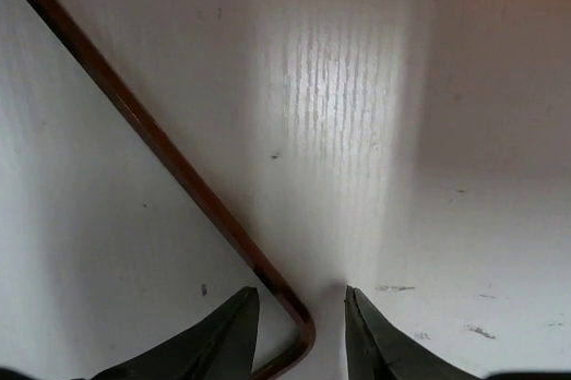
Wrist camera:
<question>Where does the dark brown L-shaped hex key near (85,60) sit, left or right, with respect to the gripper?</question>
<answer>left</answer>
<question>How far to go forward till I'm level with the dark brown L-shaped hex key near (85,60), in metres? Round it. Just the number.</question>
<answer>0.03</answer>
